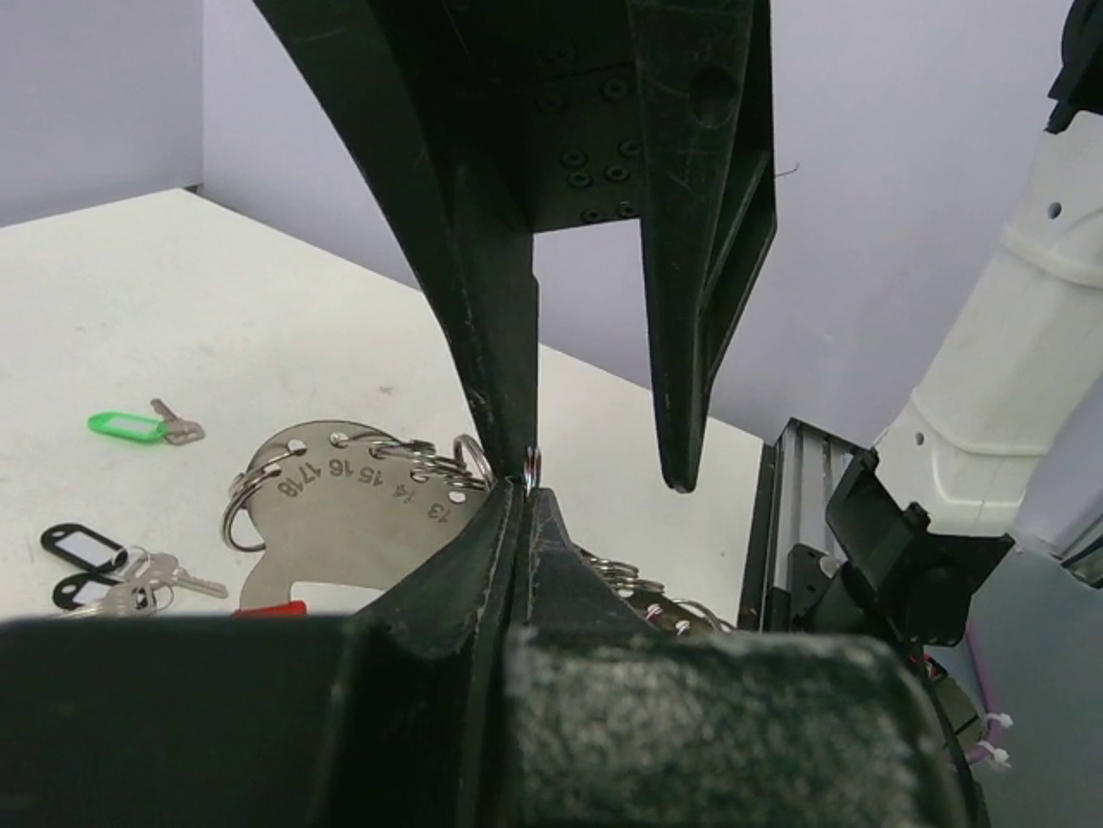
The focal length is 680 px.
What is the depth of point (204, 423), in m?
0.47
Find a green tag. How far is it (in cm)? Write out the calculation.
Location: (143, 430)
Opposite edges: (88, 419), (164, 433)
Apparent size = sqrt((164 - 88)^2 + (433 - 419)^2) = 77 px
Physical size: about 4.9 cm
Depth = focal length * physical size / apparent size = 680 * 4.9 / 77 = 43.3 cm
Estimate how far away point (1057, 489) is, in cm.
63.4
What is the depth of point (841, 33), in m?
0.54
